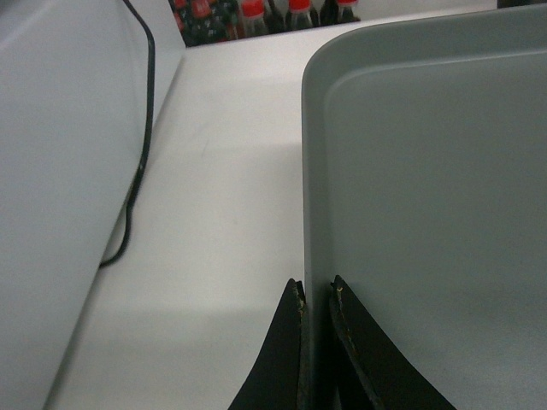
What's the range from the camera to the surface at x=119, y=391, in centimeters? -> about 19.1 centimeters
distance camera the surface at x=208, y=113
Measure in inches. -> about 12.4 inches
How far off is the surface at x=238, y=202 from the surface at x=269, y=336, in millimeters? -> about 180 millimeters
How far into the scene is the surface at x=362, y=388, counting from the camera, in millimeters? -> about 67 millimeters
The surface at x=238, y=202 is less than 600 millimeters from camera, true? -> yes
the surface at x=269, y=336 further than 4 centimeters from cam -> yes
